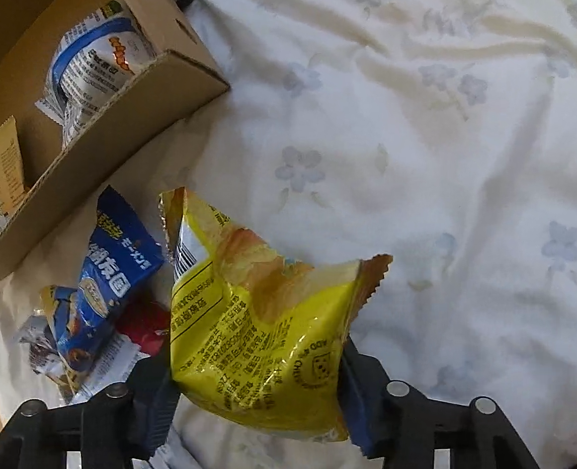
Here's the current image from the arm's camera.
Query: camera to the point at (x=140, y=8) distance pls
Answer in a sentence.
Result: The camera is separated from the point at (x=140, y=8) by 0.077 metres.
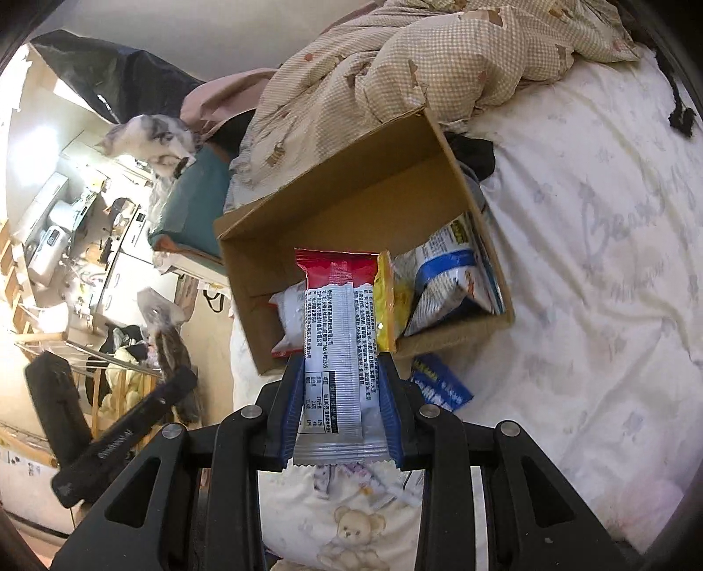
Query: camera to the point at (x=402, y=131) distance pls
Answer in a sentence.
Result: The camera is separated from the point at (x=402, y=131) by 0.202 metres.
